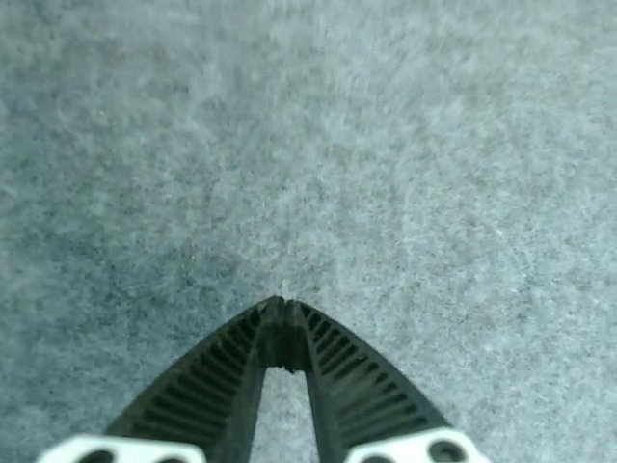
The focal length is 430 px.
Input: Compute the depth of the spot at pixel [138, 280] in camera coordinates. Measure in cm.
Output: I'd estimate 15.0 cm.
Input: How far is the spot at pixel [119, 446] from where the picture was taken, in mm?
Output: Close to 71 mm.
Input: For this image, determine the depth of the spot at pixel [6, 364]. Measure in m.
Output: I'd say 0.139 m.
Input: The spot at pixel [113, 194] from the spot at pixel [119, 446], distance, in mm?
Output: 107 mm or so.
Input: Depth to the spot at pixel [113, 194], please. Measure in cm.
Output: That's 15.6 cm.
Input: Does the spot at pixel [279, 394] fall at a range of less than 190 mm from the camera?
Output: yep
